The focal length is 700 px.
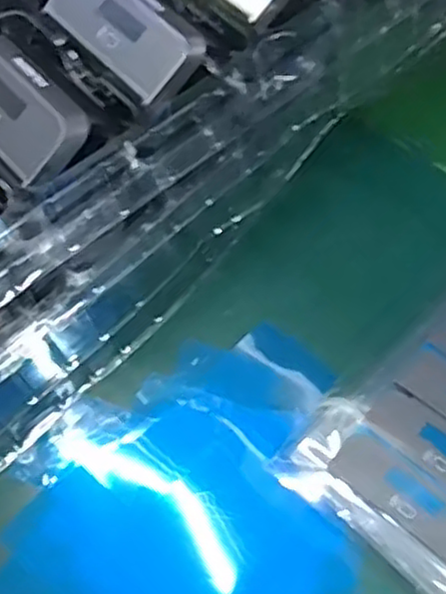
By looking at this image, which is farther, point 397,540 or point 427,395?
point 427,395

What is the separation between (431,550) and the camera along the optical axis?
282 millimetres

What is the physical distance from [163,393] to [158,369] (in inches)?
0.53

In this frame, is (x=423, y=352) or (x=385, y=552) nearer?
(x=385, y=552)

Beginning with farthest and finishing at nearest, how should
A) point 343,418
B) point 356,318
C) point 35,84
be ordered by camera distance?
point 356,318 > point 343,418 > point 35,84

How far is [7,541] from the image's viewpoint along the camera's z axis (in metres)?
0.301

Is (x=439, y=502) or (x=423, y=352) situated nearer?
(x=439, y=502)

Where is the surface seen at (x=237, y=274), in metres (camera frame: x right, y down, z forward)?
(0.008, -0.011, 0.372)

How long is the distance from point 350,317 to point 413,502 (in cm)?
10.2

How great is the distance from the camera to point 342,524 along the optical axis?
0.950 feet

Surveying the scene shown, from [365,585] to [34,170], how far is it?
0.696 feet

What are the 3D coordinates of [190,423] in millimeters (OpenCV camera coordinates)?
(-15, 61, 326)

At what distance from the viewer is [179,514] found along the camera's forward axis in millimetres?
302

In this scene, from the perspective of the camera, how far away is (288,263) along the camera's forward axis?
0.377 meters

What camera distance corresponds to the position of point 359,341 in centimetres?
34.6

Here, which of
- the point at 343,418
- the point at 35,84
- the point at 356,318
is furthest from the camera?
the point at 356,318

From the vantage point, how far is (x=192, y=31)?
0.972ft

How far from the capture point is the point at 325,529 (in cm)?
28.9

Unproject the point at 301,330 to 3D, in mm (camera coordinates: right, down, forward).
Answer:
(40, 18, 354)

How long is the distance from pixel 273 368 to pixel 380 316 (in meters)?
0.061

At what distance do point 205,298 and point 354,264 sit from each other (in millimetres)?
82

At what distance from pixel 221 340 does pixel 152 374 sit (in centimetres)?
3.9

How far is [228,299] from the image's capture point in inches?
14.33
